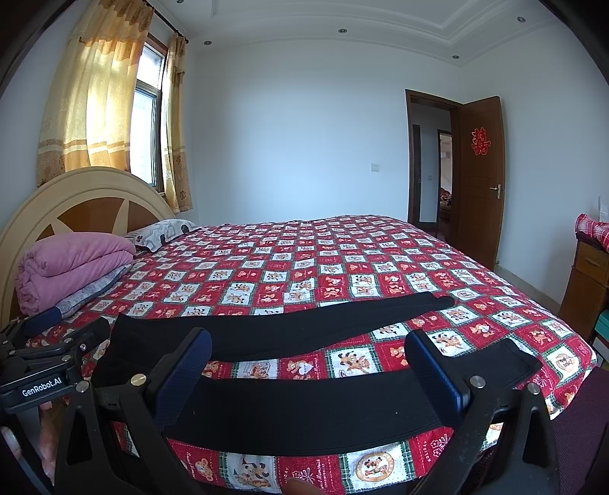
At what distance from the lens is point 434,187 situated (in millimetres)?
3966

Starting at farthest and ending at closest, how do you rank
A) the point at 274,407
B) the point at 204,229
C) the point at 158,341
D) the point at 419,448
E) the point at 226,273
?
the point at 204,229 > the point at 226,273 > the point at 158,341 > the point at 274,407 > the point at 419,448

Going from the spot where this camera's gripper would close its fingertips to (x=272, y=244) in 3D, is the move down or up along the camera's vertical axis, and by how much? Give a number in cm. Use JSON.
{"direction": "up", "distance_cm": 12.2}

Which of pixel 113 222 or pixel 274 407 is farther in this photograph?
pixel 113 222

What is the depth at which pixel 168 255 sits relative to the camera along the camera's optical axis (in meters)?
1.02

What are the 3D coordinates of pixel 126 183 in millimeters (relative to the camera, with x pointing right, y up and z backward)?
(-1194, 523, -1145)

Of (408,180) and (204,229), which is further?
(408,180)

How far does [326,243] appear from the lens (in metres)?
1.15

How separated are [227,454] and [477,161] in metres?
3.19

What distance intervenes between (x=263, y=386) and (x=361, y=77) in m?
2.97

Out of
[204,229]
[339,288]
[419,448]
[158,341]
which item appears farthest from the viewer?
[204,229]

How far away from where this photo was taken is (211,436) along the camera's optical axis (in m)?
0.25

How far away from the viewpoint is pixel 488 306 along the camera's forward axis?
46.0 centimetres

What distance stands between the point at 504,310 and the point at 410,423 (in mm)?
391

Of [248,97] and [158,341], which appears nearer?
[158,341]

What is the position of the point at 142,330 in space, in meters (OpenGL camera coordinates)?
(-0.392, -0.163, -0.442)

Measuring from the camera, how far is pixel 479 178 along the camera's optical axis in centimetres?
209.4

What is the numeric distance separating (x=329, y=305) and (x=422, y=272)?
0.40 m

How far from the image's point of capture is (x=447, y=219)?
12.861 feet

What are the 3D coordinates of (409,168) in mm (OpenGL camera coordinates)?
(1225, 1113, -2433)

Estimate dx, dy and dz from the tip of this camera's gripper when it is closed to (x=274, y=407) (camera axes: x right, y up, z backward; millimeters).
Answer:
(-50, -187, -176)

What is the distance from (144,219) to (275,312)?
1.45m

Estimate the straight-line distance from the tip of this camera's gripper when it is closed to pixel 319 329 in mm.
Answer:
379

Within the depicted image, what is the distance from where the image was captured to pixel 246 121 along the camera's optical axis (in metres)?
2.19

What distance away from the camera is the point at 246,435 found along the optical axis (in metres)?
0.26

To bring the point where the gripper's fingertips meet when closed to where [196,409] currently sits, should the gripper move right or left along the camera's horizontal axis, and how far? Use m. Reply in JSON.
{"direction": "left", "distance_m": 0.177}

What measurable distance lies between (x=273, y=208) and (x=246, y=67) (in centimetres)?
178.4
